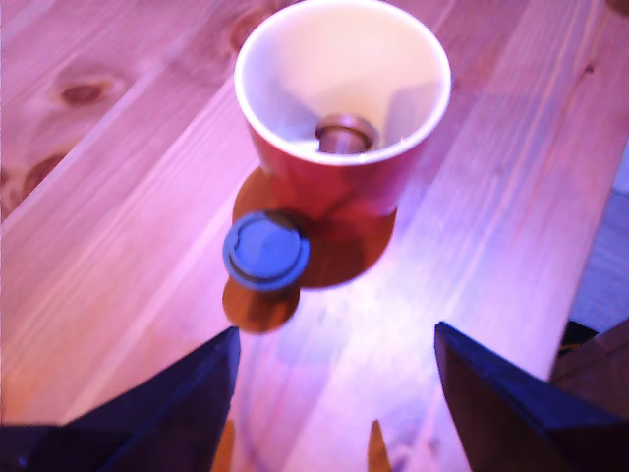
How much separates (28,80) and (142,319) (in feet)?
0.57

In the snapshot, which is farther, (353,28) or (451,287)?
(451,287)

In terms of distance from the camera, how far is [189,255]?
0.737 feet

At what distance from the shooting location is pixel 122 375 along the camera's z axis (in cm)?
20.0

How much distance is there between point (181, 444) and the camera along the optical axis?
90 mm

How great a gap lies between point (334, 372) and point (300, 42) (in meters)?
0.15

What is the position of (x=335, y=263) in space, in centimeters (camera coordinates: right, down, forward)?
(0.9, 1.2, 22.4)

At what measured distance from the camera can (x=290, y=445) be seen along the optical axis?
18.9cm

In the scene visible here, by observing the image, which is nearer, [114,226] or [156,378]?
[156,378]

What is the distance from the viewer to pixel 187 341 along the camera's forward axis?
0.21 m

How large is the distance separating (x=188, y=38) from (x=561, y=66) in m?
0.23

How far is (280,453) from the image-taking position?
18.8 centimetres

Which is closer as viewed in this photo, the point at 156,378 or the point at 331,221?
the point at 156,378

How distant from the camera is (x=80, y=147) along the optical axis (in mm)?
250

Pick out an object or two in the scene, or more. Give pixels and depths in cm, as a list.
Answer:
- cup [334, 181]: 16.7 cm

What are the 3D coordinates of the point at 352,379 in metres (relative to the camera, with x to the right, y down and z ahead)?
(0.016, 0.063, 0.201)

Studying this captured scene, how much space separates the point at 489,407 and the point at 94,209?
0.21m

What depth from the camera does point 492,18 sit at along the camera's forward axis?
11.56 inches
